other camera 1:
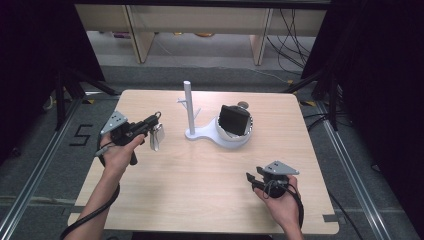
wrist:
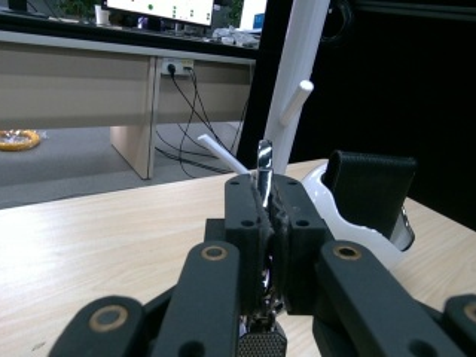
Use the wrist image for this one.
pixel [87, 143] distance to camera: 83.4 in
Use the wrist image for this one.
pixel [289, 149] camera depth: 8.9 in
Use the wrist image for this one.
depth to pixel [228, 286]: 2.4 in
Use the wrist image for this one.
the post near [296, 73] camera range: 8.0 in
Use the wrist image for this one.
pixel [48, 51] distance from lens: 50.1 in
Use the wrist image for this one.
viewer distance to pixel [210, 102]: 70.3 in
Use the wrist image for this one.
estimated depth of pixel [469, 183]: 41.6 in
